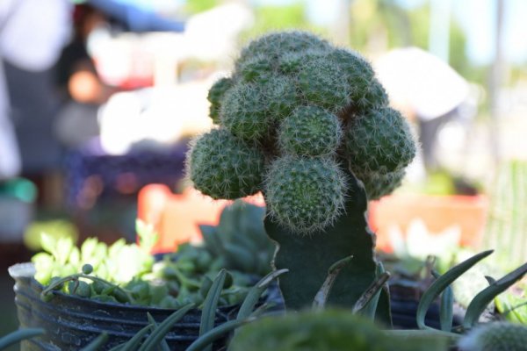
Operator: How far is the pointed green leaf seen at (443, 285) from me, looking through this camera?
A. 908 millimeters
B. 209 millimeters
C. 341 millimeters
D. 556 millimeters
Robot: D
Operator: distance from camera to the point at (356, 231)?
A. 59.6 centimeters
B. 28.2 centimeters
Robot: A
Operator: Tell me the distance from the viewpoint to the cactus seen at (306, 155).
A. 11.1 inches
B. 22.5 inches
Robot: B
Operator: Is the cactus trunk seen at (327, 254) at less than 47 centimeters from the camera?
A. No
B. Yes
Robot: A
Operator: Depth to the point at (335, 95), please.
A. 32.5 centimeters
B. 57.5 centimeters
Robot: B
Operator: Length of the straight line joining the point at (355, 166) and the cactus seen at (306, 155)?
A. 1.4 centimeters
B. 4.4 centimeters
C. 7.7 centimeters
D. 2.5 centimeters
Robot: B
